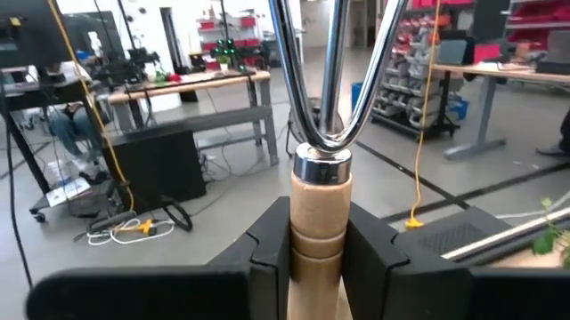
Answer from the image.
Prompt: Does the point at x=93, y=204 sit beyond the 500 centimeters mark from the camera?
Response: No

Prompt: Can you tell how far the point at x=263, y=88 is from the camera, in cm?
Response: 262.8 centimeters

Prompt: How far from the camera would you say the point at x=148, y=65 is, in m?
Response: 2.702 meters

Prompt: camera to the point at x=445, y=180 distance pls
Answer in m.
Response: 2.303 meters

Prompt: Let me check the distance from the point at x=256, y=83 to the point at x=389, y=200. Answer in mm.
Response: 1609 millimeters

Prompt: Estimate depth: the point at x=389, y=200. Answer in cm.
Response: 214.8 centimeters

